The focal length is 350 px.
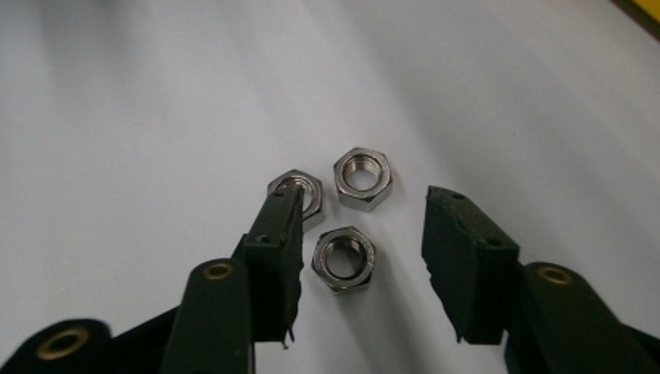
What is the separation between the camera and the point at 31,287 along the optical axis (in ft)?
0.449

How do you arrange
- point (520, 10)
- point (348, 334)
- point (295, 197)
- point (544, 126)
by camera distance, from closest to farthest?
point (295, 197) → point (348, 334) → point (544, 126) → point (520, 10)

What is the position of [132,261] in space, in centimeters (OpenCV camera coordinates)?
(-7.8, 3.0, 13.8)

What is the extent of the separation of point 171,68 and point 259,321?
15.0 centimetres

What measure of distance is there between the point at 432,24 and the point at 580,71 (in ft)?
0.231

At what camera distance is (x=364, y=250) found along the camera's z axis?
0.407 ft

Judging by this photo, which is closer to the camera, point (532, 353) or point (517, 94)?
point (532, 353)

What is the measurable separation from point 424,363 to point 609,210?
9.1 cm

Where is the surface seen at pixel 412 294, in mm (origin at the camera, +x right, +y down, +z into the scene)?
(30, 38, 125)

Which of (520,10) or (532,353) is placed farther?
(520,10)

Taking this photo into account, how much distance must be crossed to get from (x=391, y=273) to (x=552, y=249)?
6.0 cm

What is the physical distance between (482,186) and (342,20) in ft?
0.358

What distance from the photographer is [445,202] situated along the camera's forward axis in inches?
3.49

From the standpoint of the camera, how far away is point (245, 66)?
17.2cm

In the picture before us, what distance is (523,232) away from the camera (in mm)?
131

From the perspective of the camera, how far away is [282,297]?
0.238 feet

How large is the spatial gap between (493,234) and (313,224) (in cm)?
7.6

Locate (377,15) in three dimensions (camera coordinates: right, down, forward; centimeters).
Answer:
(2.4, -8.8, 17.9)

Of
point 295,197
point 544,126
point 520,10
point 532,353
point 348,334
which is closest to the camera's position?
point 532,353

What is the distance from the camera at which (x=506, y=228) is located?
0.433 ft

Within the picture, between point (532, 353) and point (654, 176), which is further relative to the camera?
point (654, 176)

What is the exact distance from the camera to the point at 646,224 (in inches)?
5.06

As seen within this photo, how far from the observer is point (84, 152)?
16.0 centimetres
